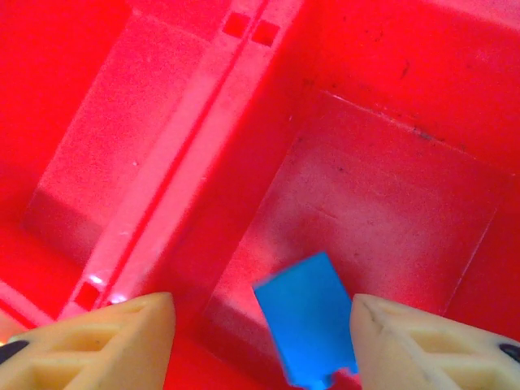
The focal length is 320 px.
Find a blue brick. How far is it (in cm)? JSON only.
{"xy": [309, 326], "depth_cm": 11.9}
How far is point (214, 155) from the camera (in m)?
0.088
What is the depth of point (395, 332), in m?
0.068
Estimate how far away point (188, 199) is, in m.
0.088
